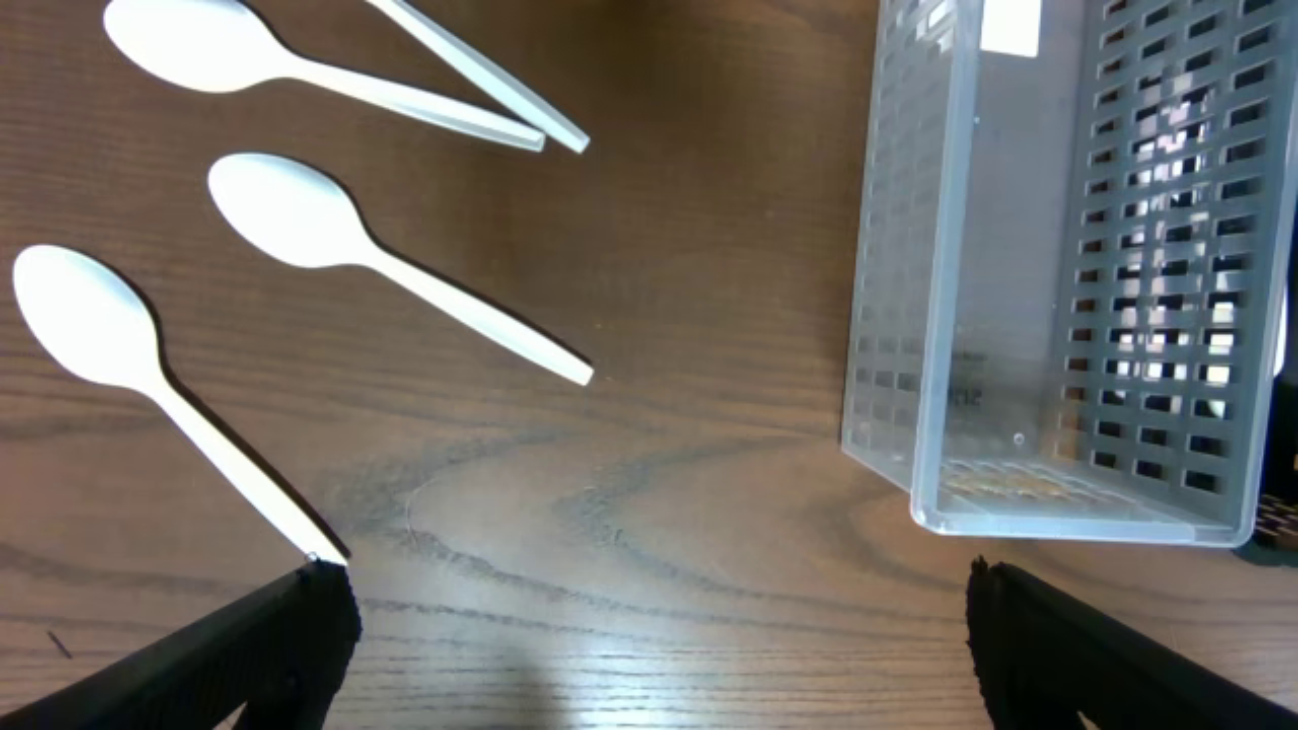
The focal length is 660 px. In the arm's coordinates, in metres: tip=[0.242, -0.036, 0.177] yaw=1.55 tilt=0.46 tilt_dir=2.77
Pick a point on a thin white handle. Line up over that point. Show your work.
Thin white handle: at (457, 303)
Where the gripper would land: (576, 434)
Offset right in the picture ≈ -0.049 m
Offset up in the picture ≈ 0.055 m
Picture right, in the arm's axes = (cos(yaw), sin(yaw)) = (cos(1.55), sin(1.55)) = (0.021, 1.000)
Picture up, in the arm's axes = (-sin(yaw), cos(yaw)) = (-1.000, 0.021)
Move = offset right × picture right + offset up × picture up = -0.049 × (0.021, 1.000) + 0.055 × (-1.000, 0.021) = (-0.056, -0.048) m
Goal = tip + move = (0.242, -0.036) + (-0.056, -0.048) = (0.186, -0.084) m
Distance to move = √((-0.056)² + (-0.048)²) = 0.074 m
Lined up already (within 0.02 m)? 0.074 ≥ 0.02, so no
